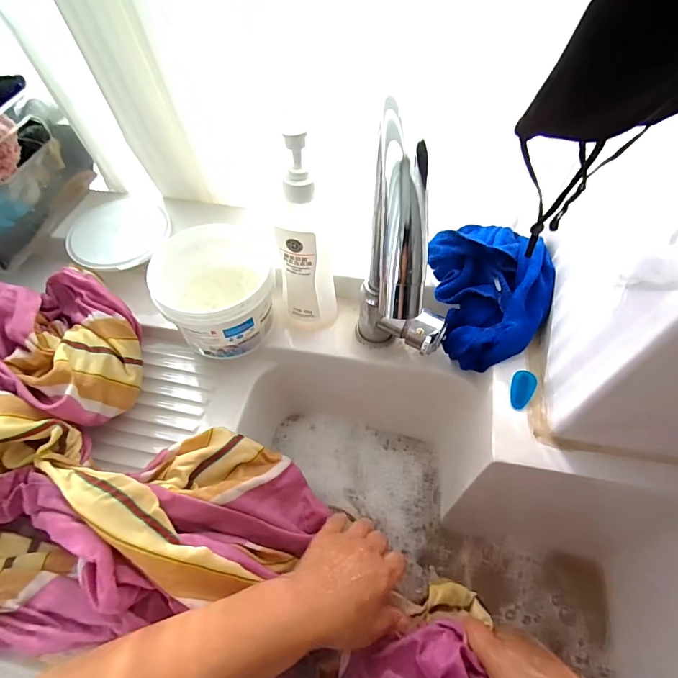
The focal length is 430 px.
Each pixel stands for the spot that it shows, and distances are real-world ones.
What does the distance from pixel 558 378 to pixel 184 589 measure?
364 millimetres

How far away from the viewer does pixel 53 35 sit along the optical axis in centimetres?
45.2

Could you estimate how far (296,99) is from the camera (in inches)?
20.47

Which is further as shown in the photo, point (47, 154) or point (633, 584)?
point (47, 154)

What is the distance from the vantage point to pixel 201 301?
510 mm

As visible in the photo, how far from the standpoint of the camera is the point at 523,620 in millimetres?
479

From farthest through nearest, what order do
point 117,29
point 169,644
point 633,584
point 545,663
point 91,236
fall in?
point 91,236, point 633,584, point 117,29, point 545,663, point 169,644

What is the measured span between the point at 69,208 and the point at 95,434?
32.5 centimetres

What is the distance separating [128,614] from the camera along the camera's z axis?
1.076 feet

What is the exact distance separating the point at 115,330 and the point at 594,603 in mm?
595

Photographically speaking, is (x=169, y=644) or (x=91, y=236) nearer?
(x=169, y=644)

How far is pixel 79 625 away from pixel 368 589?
227 mm

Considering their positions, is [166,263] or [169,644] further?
[166,263]

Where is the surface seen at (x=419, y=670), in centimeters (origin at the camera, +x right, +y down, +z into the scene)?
(6.9, 28.6, 37.1)

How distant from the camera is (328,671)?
1.428ft

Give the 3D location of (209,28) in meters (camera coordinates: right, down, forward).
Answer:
(-0.134, -0.319, 0.441)

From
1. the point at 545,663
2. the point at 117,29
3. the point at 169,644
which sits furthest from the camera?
the point at 117,29

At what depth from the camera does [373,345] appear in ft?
1.614

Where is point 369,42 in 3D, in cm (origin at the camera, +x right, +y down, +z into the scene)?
(3.5, -33.7, 48.9)

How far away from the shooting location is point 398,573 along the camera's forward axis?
1.276 ft

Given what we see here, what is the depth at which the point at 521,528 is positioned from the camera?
1.686ft

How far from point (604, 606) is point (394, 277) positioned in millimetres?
492

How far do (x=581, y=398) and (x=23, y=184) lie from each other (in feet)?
2.137
